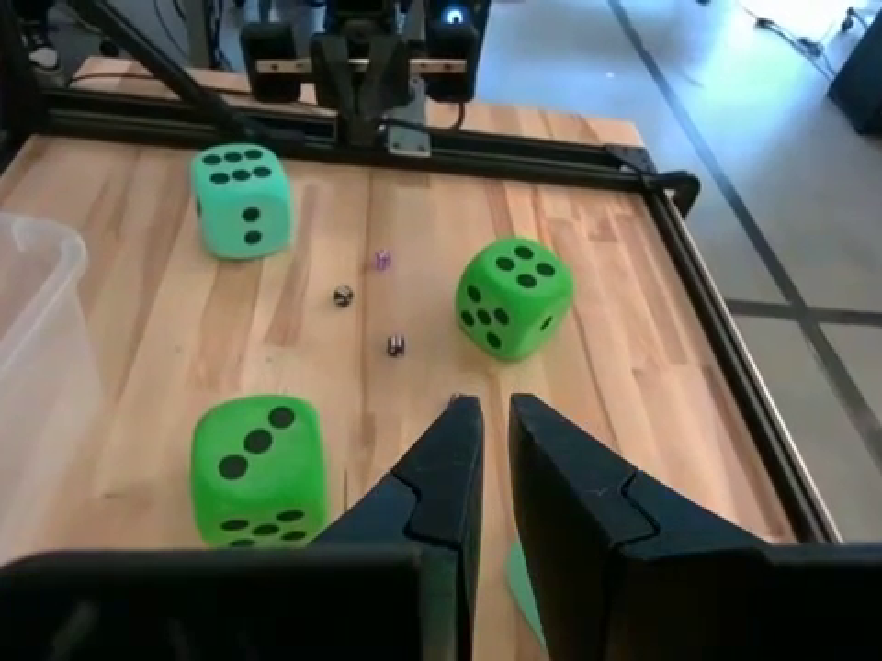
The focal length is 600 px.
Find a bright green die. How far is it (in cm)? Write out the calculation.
Position in the image: (258, 461)
Endpoints: (192, 470), (324, 470)
Apparent span = 324 − 192 = 132 px
Actual span ≈ 7.7 cm
Depth = focal length × actual span / apparent span = 600 × 7.7 / 132 = 35.0 cm
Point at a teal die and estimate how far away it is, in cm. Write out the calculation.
Position in the image: (237, 171)
Endpoints: (232, 143), (255, 256)
Apparent span = √((255 − 232)² + (256 − 143)²) = 115 px
Actual span ≈ 10.8 cm
Depth = focal length × actual span / apparent span = 600 × 10.8 / 115 = 56.3 cm
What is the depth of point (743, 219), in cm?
241.2
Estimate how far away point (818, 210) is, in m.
2.564
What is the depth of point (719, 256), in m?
2.223
